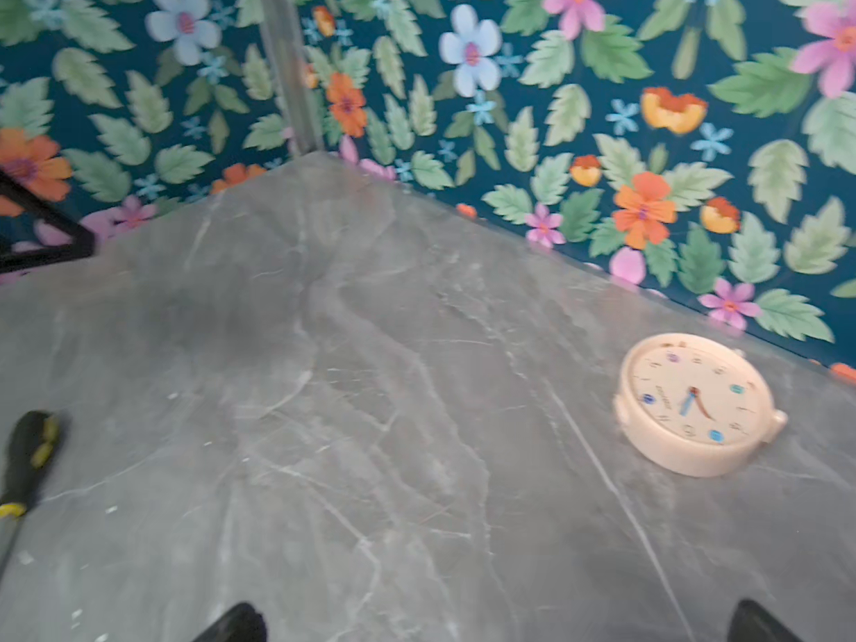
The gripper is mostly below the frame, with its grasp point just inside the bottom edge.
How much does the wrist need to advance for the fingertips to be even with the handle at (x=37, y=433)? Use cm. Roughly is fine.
24 cm forward.

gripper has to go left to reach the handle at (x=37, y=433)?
Yes.

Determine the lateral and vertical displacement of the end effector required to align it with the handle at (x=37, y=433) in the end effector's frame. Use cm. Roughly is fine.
35 cm left; 13 cm down.

